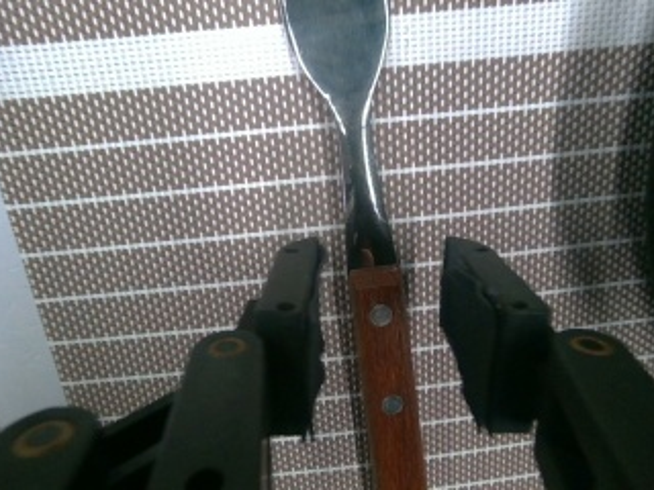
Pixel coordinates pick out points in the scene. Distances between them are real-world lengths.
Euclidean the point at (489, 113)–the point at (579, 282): 55 mm.
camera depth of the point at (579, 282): 123 mm.
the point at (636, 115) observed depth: 109 mm.
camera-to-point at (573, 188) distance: 115 mm.
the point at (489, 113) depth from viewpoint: 109 mm.
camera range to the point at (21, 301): 121 mm.
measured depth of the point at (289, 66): 104 mm.
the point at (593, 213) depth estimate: 117 mm.
